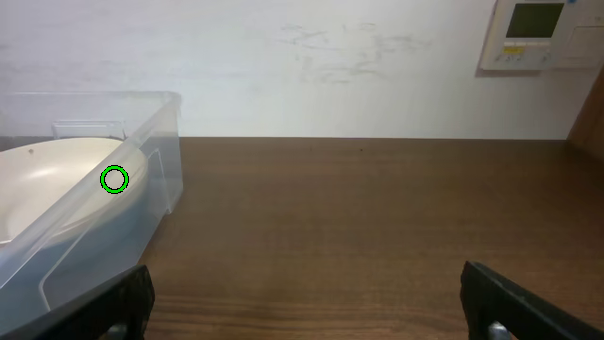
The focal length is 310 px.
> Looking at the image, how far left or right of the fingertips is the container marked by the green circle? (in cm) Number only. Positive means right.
-15.6
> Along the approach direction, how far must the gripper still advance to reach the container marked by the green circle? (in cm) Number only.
15.6
